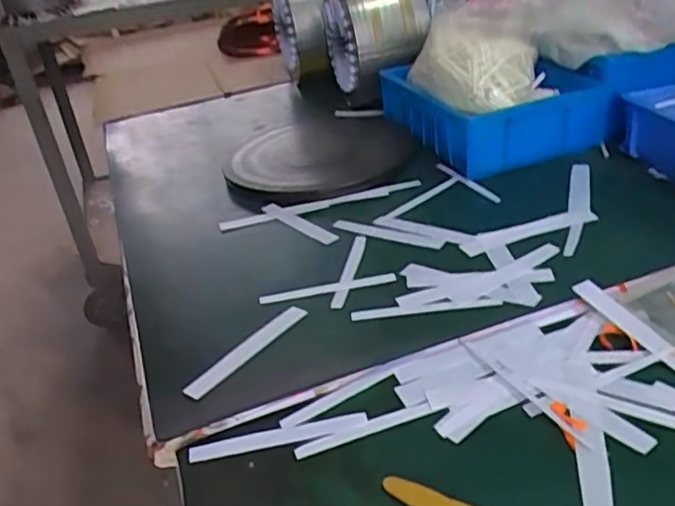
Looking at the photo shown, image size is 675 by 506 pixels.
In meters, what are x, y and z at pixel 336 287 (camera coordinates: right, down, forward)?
(-0.001, 0.024, 0.439)

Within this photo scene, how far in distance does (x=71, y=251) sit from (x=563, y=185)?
68.45 inches

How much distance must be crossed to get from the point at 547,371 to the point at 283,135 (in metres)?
0.45

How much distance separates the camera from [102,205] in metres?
2.04

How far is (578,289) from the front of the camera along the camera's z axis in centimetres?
40.4

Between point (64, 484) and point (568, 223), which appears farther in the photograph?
point (64, 484)

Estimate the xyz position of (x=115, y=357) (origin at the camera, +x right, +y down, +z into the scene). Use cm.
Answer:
(-64.8, 30.4, 180.9)

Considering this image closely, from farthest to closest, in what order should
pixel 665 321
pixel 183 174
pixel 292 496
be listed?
pixel 183 174 → pixel 665 321 → pixel 292 496

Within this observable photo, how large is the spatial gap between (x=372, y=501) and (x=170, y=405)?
12.9 cm

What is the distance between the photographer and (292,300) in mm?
433

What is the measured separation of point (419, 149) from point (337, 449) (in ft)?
1.27

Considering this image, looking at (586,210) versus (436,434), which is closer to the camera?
(436,434)

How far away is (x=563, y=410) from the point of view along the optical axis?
0.33 m

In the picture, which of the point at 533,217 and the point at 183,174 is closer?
the point at 533,217

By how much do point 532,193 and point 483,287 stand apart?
0.481ft

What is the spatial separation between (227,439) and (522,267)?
8.98 inches

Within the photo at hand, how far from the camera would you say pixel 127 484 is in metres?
1.24

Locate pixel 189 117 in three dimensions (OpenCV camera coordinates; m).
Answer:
(-0.201, -0.184, 0.842)

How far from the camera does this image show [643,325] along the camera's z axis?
382mm

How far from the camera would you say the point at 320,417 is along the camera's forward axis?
1.141ft

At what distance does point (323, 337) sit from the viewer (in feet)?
1.30

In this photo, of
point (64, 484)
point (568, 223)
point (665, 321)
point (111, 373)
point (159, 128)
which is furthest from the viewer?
point (111, 373)

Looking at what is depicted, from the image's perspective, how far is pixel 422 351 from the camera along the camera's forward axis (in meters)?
0.37
